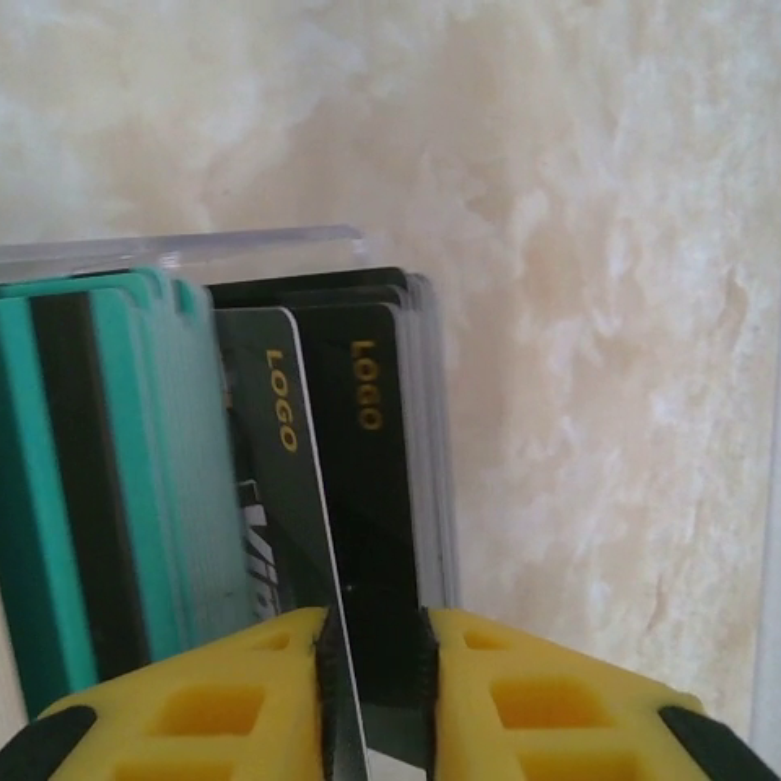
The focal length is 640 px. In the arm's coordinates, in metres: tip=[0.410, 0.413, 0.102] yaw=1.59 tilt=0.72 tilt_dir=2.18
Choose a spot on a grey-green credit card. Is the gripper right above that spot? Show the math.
Grey-green credit card: at (270, 474)
Spot straight below the gripper: (306, 595)
Error right in the image ≈ -0.008 m
Error up in the image ≈ 0.023 m
Image right, in the arm's axes = (cos(yaw), sin(yaw)) = (cos(1.59), sin(1.59)) = (-0.019, 1.000)
Image up, in the arm's axes = (-sin(yaw), cos(yaw)) = (-1.000, -0.019)
Move = error right × image right + error up × image up = -0.008 × (-0.019, 1.000) + 0.023 × (-1.000, -0.019) = (-0.023, -0.008) m
Goal = tip + move = (0.410, 0.413) + (-0.023, -0.008) = (0.387, 0.405) m
Length of the move = √((-0.023)² + (-0.008)²) = 0.024 m
Lined up (within 0.02 m)? 0.024 ≥ 0.02, so no
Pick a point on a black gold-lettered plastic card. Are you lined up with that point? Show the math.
Black gold-lettered plastic card: at (376, 488)
Spot straight below the gripper: (306, 595)
Error right in the image ≈ 0.009 m
Error up in the image ≈ 0.019 m
Image right, in the arm's axes = (cos(yaw), sin(yaw)) = (cos(1.59), sin(1.59)) = (-0.019, 1.000)
Image up, in the arm's axes = (-sin(yaw), cos(yaw)) = (-1.000, -0.019)
Move = error right × image right + error up × image up = 0.009 × (-0.019, 1.000) + 0.019 × (-1.000, -0.019) = (-0.019, 0.009) m
Goal = tip + move = (0.410, 0.413) + (-0.019, 0.009) = (0.391, 0.422) m
Length of the move = √((-0.019)² + 0.009²) = 0.021 m
Lined up (within 0.02 m)? 0.021 ≥ 0.02, so no
